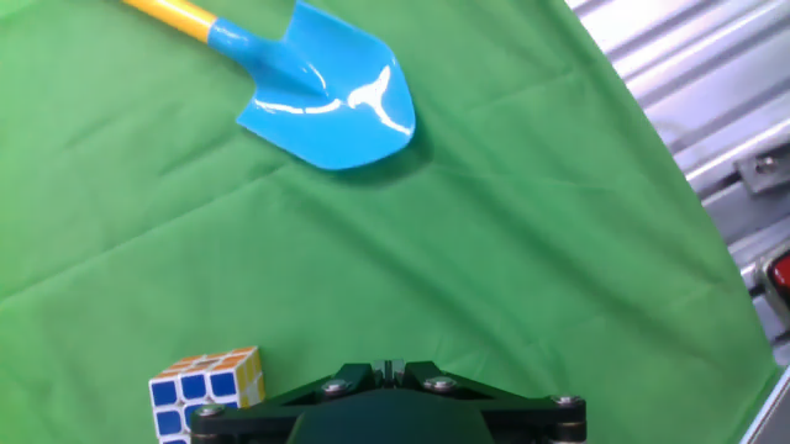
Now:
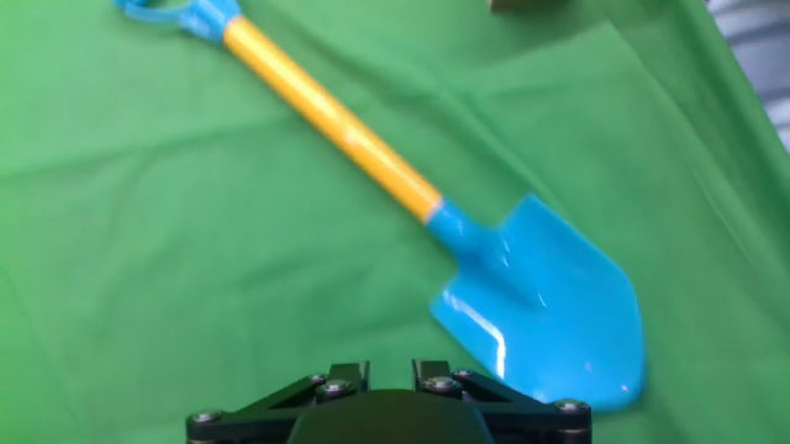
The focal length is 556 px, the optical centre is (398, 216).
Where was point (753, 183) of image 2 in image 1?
out of view
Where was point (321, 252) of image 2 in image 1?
[129, 99]
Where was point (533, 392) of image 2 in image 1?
[338, 165]
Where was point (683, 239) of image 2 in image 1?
[437, 11]
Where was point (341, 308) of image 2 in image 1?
[160, 144]
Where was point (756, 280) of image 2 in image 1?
[502, 31]
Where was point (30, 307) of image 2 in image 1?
out of view
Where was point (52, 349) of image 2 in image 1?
out of view
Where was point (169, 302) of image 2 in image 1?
[2, 179]
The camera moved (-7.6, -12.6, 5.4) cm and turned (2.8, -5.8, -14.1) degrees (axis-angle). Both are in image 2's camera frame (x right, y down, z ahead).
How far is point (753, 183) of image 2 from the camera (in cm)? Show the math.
Same point in image 1: out of view, so can't triangulate
Depth ≈ 34.7 cm
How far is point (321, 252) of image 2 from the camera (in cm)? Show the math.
Same point in image 1: (129, 99)
Lens distortion: small
With the camera's turn undone = (129, 99) rotated by (-2.8, 5.8, 14.1) degrees = (228, 79)
Parallax in y = 79 − 252 = -173 px
Pixels from centre = 79 − 216 = -137 px
Depth = (focal length × move down − pixels from centre × move ahead) / parallax = (556 × (-12.6) − (-137) × 5.4) / (-173) = (-7005.6 − (-739.8)) / (-173) = -6265.8 / (-173) = 36.2 cm
